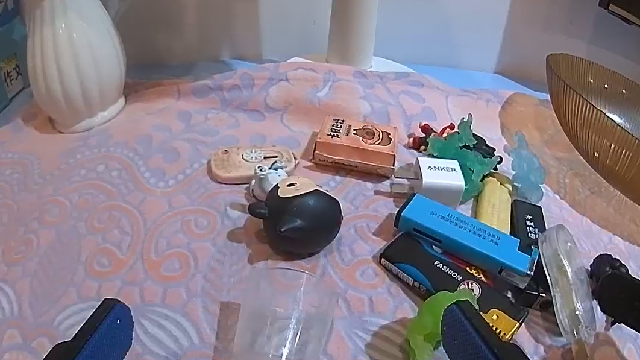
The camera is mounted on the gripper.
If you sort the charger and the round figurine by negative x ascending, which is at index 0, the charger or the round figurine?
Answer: The charger
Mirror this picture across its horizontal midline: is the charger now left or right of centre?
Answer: Right
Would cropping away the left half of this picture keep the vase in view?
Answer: No
